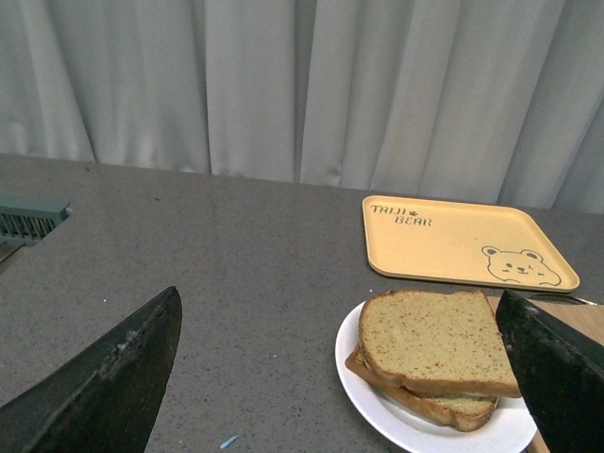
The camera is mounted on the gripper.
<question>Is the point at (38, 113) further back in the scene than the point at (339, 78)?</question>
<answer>Yes</answer>
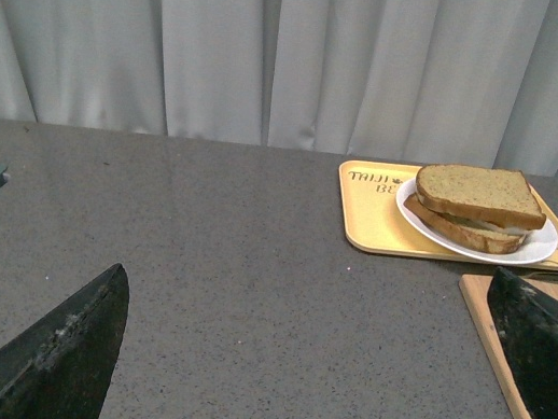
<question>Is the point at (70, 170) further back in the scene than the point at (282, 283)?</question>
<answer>Yes</answer>
